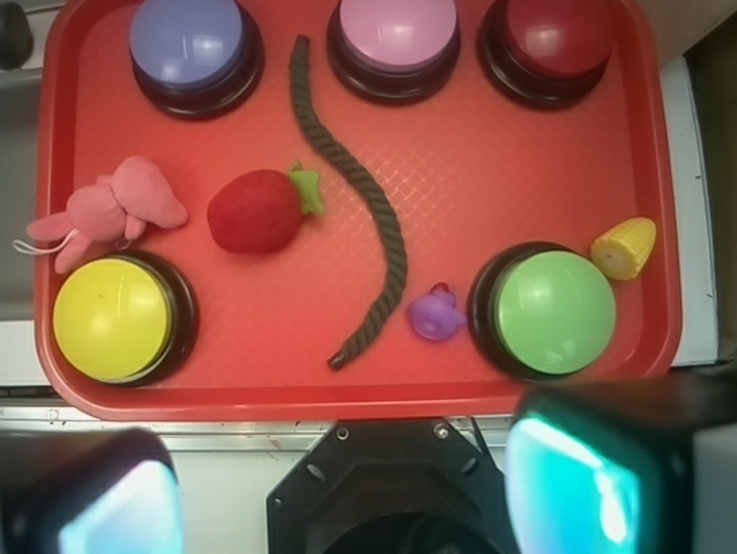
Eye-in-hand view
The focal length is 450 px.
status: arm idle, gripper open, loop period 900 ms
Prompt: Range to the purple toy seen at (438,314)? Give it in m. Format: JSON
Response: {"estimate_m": 0.261}

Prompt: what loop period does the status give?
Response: 900 ms

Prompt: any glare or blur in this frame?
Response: There's some glare on the shiny domes and the image looks slightly soft.

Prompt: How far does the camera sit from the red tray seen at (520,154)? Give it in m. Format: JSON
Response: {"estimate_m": 0.302}

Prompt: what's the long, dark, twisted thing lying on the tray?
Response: It's a piece of dark rope.

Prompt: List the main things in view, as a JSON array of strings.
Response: ["red tray", "blue button", "pink button", "red button", "yellow button", "green button", "dark rope", "pink plush toy", "red strawberry-like toy", "small purple toy", "yellow corn toy"]

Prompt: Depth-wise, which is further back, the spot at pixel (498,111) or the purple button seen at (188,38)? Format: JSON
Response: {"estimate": "spot at pixel (498,111)"}

